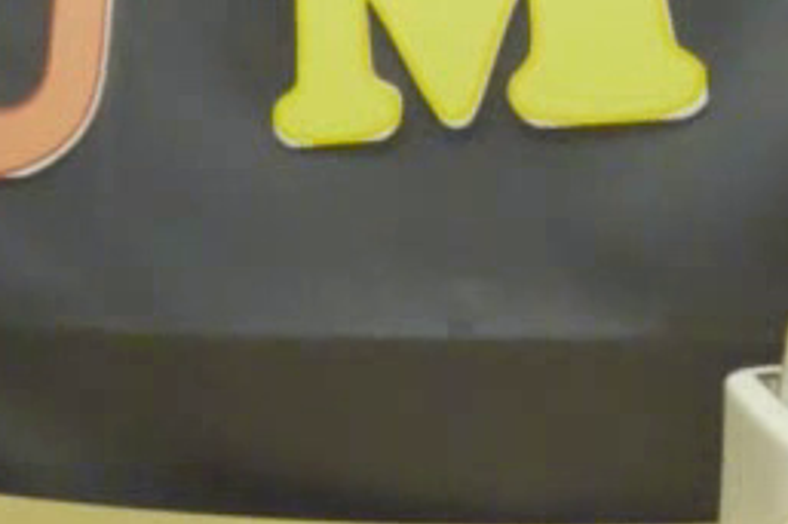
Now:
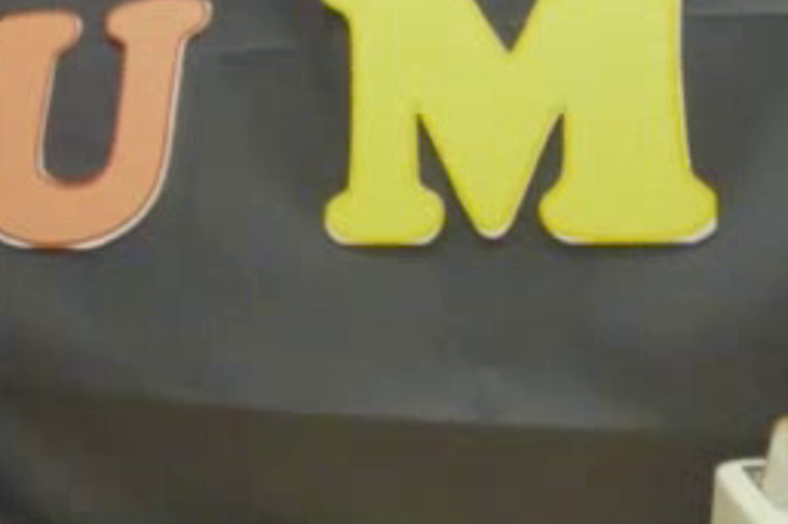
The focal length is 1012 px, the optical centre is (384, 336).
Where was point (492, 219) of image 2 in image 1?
[456, 106]
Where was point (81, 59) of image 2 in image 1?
out of view
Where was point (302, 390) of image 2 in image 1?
[259, 314]
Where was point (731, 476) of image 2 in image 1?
[744, 385]
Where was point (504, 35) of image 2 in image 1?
out of view
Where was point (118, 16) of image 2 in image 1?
out of view
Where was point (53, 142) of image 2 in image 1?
out of view
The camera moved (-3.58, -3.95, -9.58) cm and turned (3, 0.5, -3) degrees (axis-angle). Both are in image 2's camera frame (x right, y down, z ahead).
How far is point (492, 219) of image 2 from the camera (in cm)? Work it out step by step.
Match in image 1: (456, 106)
Lens distortion: too large to triangulate
Depth by eye ≈ 86.3 cm
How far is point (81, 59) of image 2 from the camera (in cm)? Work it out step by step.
Match in image 1: out of view, so can't triangulate
Depth by eye ≈ 105.7 cm
